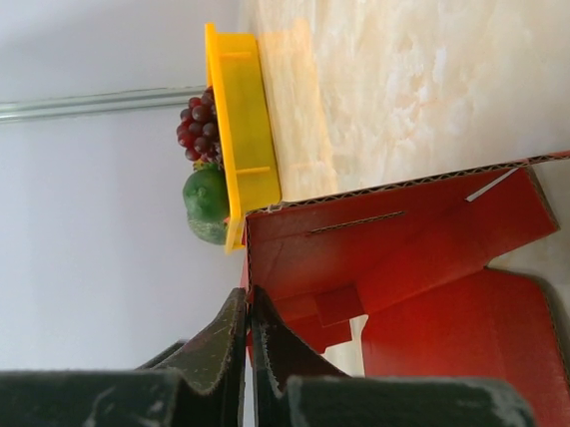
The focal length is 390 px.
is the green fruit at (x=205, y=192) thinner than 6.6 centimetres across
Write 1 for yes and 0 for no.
1
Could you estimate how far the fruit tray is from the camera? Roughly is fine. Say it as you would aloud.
Forty-seven centimetres.
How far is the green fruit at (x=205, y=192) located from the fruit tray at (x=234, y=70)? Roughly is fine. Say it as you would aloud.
Sixteen centimetres.
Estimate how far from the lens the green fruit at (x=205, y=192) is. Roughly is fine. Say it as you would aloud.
Forty-four centimetres.
